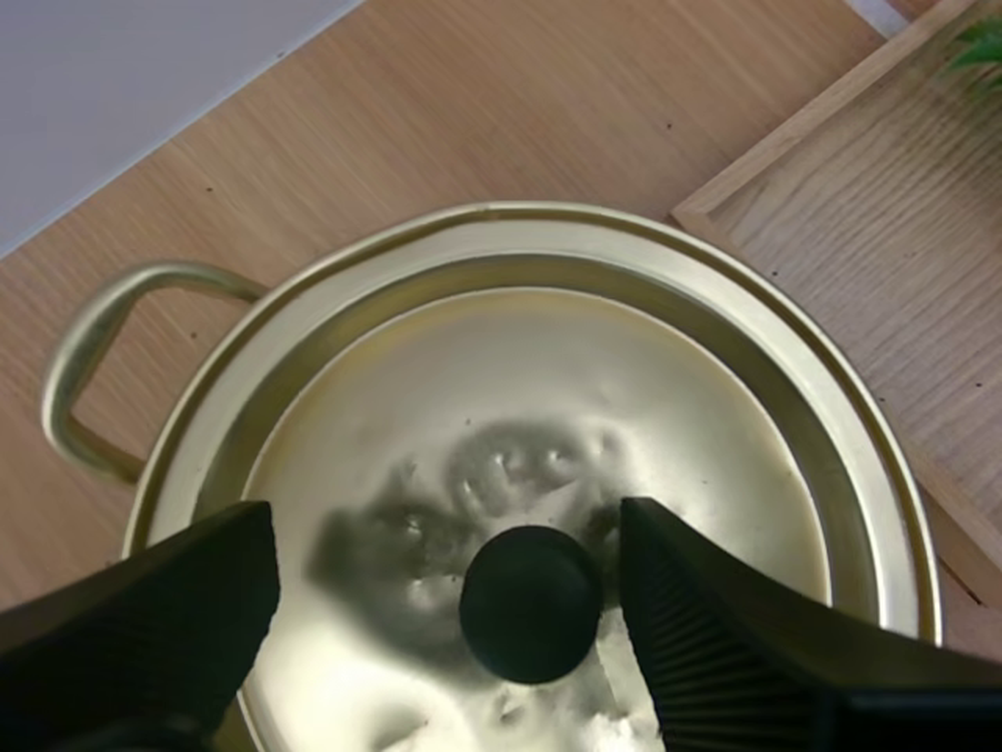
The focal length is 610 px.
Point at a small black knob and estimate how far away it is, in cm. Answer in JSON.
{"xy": [529, 603], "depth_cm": 10.1}
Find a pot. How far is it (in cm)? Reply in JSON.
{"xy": [486, 368], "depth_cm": 13.8}
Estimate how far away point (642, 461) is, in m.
0.13
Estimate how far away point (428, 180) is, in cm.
22.5
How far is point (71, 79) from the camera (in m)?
0.23
